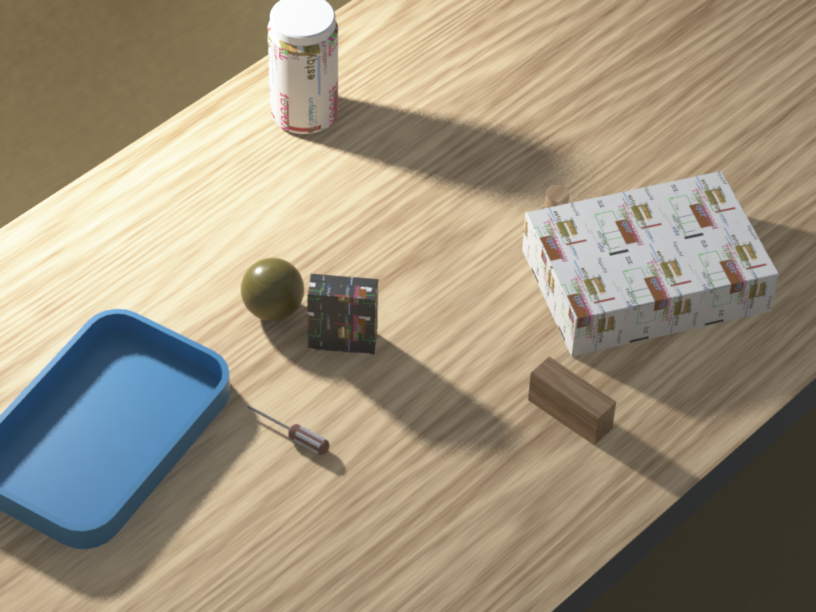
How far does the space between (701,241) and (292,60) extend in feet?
1.596

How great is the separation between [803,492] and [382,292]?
1.601ft

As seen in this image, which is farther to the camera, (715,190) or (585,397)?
(715,190)

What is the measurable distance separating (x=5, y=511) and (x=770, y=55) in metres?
1.061

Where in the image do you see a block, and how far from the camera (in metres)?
(571,401), 2.267 metres

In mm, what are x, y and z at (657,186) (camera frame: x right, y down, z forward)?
(269, -129, 2442)

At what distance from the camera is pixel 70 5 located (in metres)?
3.958

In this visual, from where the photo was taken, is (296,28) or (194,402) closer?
(194,402)

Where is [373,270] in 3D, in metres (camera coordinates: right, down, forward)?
(-0.037, -0.038, 2.435)

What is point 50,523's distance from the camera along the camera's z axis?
7.140ft

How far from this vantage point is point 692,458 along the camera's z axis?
2277mm

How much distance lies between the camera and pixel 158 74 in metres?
3.849

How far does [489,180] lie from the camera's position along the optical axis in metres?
2.527

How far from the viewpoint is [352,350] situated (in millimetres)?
2354

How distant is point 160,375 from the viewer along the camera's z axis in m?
2.329

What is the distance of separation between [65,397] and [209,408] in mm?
153

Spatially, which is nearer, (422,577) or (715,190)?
(422,577)

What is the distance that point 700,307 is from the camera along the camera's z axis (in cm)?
236.5

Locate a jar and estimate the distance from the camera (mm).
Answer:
(304, 65), 2482 mm
